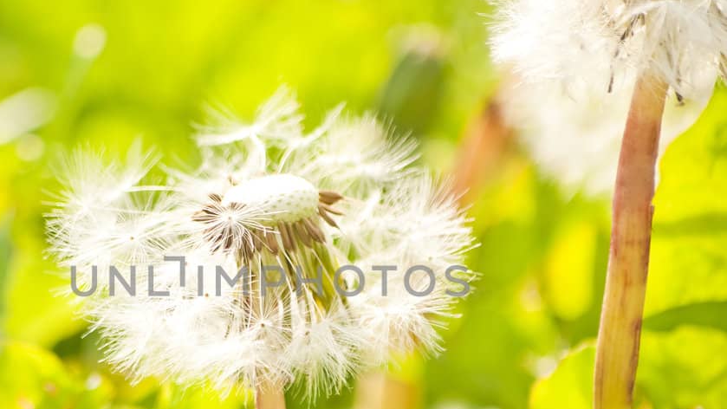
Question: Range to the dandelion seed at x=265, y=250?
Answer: 7.5 inches

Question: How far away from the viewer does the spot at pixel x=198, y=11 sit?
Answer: 14.2 inches

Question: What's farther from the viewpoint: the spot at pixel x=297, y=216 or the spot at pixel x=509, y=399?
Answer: The spot at pixel x=509, y=399

